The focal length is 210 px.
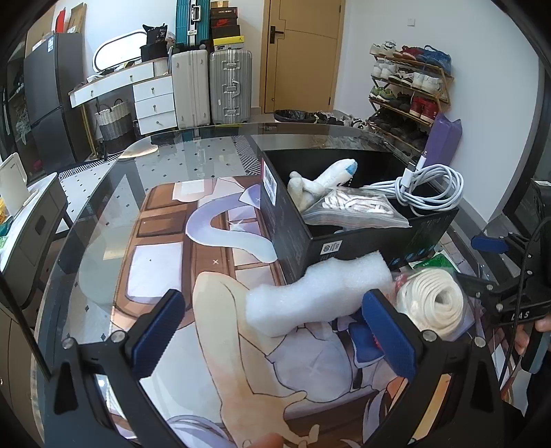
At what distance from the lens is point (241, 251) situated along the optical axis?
0.200 m

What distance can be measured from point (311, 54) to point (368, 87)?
29.19 inches

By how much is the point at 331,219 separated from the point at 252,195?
5.86 inches

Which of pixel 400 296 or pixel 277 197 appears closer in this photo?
pixel 400 296

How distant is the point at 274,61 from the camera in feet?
5.716

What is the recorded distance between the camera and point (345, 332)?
0.146 meters

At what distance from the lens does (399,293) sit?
5.10 inches

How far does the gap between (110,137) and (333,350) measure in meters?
2.128

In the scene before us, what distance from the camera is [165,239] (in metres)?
0.202

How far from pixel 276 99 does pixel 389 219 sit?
2.445 meters

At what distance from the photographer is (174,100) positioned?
136.0 cm

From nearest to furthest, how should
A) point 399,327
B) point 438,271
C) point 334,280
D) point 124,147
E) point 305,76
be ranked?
point 399,327
point 334,280
point 438,271
point 124,147
point 305,76

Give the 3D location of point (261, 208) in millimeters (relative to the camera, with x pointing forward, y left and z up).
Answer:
(234, 15, 23)

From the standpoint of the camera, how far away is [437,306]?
0.382 ft

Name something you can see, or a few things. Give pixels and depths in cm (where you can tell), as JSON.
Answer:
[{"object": "black box", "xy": [344, 241], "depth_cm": 12.2}, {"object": "shoe rack", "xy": [409, 90]}, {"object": "bagged striped cloth", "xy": [351, 206], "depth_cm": 13.9}, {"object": "green-and-white packet", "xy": [434, 261], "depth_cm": 18.5}, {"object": "white plush toy", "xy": [320, 182], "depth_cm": 20.6}, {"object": "printed mat", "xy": [165, 261], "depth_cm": 18.2}]

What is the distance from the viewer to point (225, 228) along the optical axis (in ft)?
0.723

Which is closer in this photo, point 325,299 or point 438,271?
point 325,299

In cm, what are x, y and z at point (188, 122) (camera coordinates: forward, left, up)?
(154.3, 74.2, 91.8)
